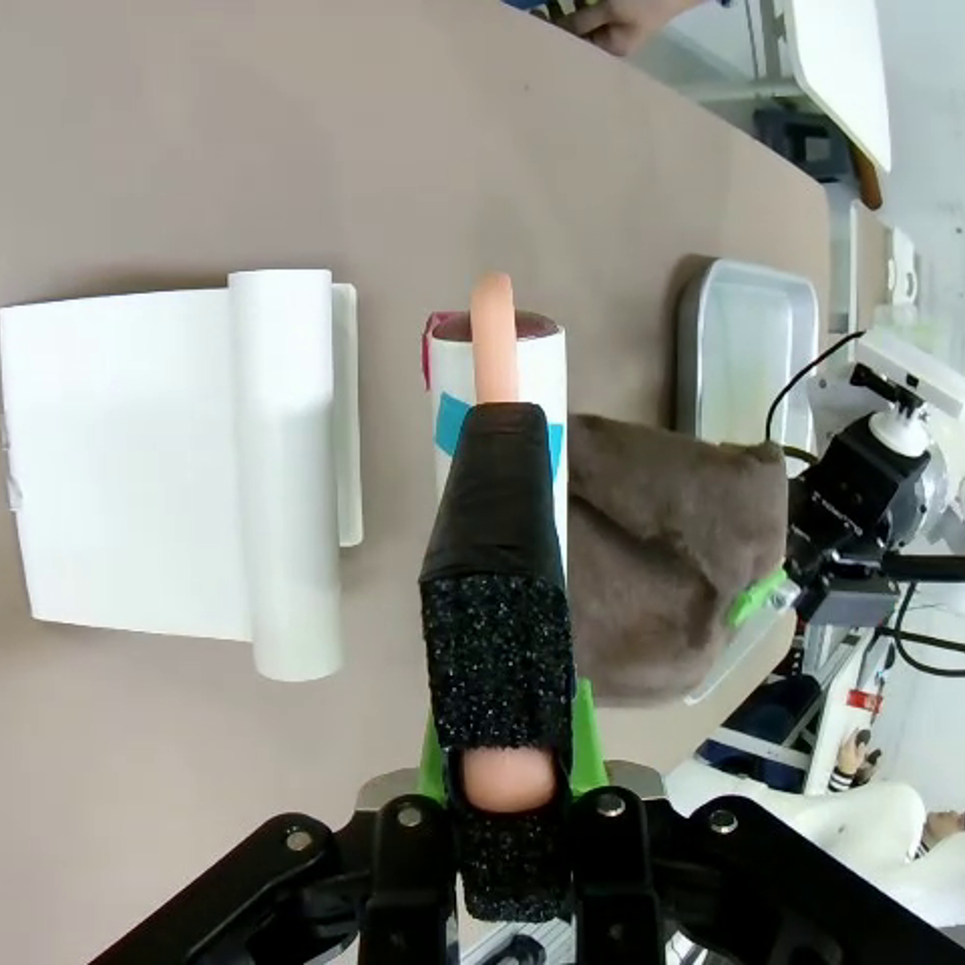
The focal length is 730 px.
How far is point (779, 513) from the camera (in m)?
0.299
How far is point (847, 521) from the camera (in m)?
0.364
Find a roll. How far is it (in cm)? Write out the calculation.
Position in the image: (284, 382)
Opposite edges: (238, 476), (337, 474)
Span in pixels = sqrt((337 - 238)^2 + (476 - 474)^2) = 99 px
True span: about 2.5 cm
Distance from the camera = focal length * true span / span in pixels = 730 * 2.5 / 99 = 18.4 cm
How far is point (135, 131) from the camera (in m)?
0.204
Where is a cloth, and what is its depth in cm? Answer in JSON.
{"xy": [678, 517], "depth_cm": 30.7}
